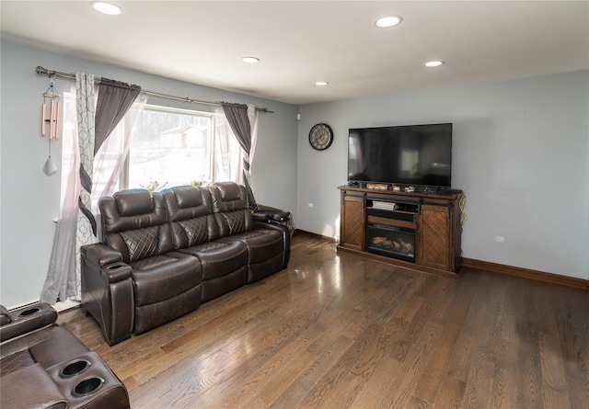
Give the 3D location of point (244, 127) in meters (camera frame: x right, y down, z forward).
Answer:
(-0.76, -1.18, 4.70)

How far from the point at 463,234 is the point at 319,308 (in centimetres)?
251

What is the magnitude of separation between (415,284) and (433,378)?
169cm

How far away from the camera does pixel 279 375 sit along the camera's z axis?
2.13m

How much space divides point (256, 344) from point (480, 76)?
387 centimetres

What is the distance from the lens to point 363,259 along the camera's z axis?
461 centimetres

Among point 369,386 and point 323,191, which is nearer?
point 369,386

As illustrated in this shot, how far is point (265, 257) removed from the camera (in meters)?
3.72

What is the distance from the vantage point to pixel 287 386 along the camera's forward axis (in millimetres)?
2031

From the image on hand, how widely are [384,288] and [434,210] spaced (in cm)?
125

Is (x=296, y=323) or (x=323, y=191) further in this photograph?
(x=323, y=191)

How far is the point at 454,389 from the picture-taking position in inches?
79.0

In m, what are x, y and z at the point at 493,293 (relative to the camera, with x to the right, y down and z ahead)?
(2.22, 0.99, 3.44)

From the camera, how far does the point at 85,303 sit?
291cm

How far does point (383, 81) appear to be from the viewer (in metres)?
3.93

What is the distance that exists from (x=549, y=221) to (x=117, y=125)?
201 inches

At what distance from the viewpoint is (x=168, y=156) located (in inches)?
159

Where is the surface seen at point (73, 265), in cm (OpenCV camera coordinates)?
(-224, 61, 312)

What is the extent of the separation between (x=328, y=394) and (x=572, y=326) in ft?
7.91

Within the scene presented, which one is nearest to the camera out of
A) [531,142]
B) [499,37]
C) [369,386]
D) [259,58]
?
[369,386]

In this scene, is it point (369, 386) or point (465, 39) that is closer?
point (369, 386)

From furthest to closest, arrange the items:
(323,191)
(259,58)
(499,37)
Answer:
(323,191) > (259,58) > (499,37)

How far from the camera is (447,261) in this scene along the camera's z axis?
12.9 ft
